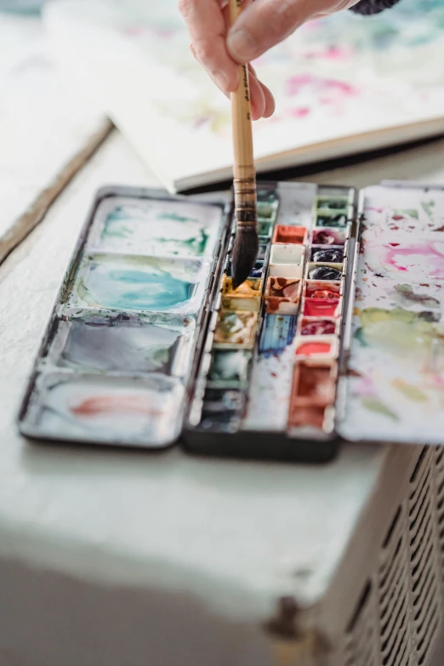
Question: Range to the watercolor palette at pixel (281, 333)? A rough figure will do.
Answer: 27 in from the camera.

